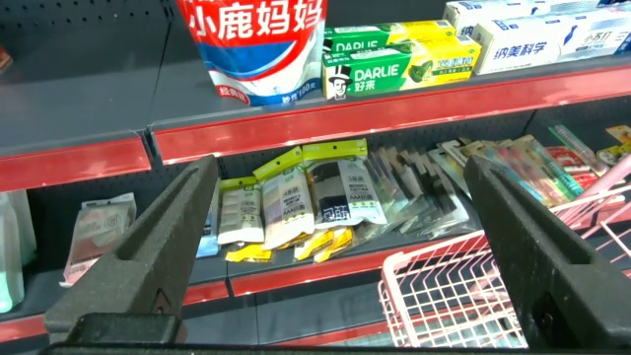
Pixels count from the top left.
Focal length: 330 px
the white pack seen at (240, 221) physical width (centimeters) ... 8.2
